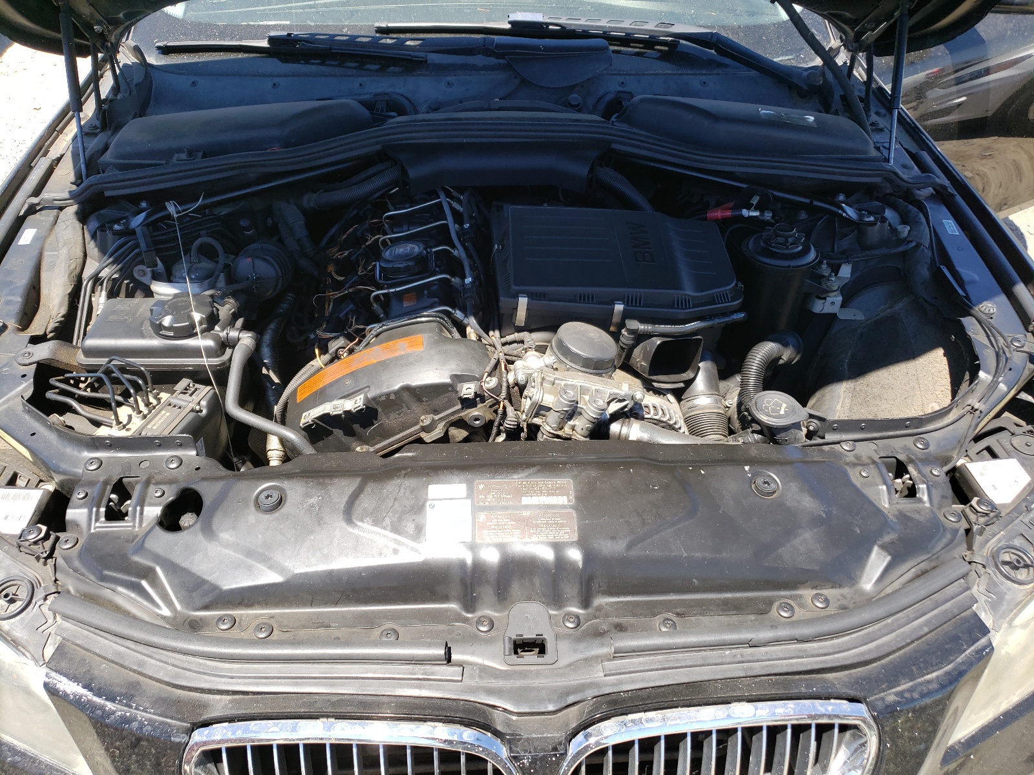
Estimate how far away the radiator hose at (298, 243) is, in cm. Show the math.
Edges: (285, 201), (312, 275)
Actual span ≈ 14.3 cm
Span in the image = √((312 - 285)² + (275 - 201)²) = 79 px
Focal length ≈ 780 px
Distance = focal length × actual span / span in the image = 780 × 14.3 / 79 = 141.2 cm
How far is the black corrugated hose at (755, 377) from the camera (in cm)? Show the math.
Edges: (797, 334), (737, 417)
Actual span ≈ 14.8 cm
Span in the image = √((797 - 737)² + (417 - 334)²) = 102 px
Distance = focal length × actual span / span in the image = 780 × 14.8 / 102 = 113.2 cm
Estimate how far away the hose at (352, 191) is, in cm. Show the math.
Edges: (301, 208), (401, 175)
Actual span ≈ 17.7 cm
Span in the image = √((401 - 301)² + (208 - 175)²) = 105 px
Distance = focal length × actual span / span in the image = 780 × 17.7 / 105 = 131.5 cm
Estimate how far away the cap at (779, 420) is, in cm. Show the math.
Edges: (749, 413), (808, 413)
Actual span ≈ 7.7 cm
Span in the image = 808 - 749 = 59 px
Distance = focal length × actual span / span in the image = 780 × 7.7 / 59 = 101.8 cm
